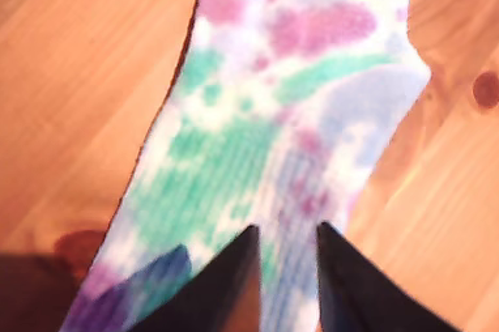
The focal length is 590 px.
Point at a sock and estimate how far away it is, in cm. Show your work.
Pixel: (303, 73)
Opposite edges: (187, 57), (396, 125)
Apparent size = √((396 − 187)² + (125 − 57)²) = 220 px
Real size ≈ 7.1 cm
Depth = focal length × real size ÷ apparent size = 590 × 7.1 ÷ 220 = 19.0 cm
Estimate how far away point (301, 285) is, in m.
0.175
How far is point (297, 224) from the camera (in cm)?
17.8
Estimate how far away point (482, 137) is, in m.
0.219
